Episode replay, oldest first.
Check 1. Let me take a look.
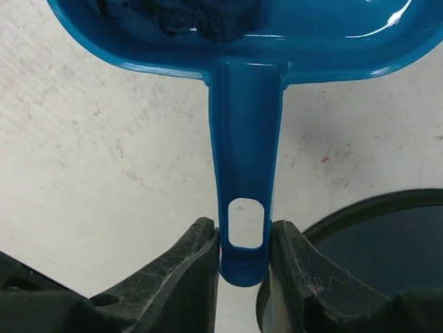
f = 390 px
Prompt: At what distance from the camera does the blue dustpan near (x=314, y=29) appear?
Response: 118 mm

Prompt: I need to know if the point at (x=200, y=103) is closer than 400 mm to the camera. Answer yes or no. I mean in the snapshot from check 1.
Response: yes

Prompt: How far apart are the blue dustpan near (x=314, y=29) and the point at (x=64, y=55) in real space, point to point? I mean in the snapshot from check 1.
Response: 149 mm

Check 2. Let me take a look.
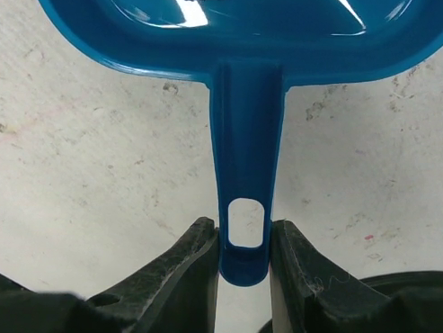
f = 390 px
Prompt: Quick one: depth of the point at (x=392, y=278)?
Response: 256 mm

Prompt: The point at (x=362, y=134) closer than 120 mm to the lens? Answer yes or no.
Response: no

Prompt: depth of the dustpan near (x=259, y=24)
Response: 120 mm

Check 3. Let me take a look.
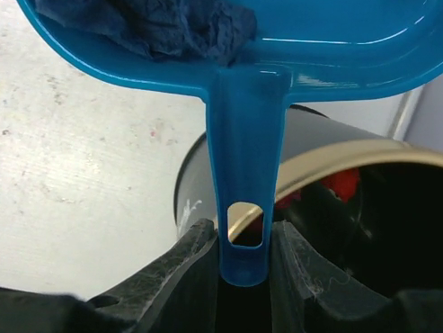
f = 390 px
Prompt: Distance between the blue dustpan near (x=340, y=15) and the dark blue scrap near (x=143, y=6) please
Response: 54 mm

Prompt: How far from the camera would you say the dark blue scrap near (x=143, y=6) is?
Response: 107 mm

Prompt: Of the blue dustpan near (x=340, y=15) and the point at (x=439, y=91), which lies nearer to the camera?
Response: the blue dustpan near (x=340, y=15)

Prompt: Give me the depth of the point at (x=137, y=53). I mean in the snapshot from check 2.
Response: 115 mm

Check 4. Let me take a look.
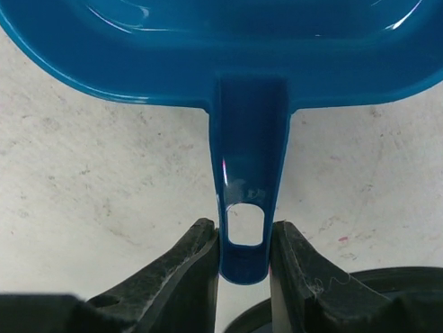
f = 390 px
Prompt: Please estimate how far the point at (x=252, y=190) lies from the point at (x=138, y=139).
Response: 59 mm

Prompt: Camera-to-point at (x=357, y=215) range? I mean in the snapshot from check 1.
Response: 264 mm

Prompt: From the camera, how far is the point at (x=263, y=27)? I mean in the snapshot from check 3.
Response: 112 mm

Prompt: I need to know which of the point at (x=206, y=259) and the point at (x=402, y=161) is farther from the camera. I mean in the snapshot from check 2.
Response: the point at (x=402, y=161)

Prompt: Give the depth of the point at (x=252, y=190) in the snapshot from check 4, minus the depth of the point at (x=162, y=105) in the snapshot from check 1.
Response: -107 mm

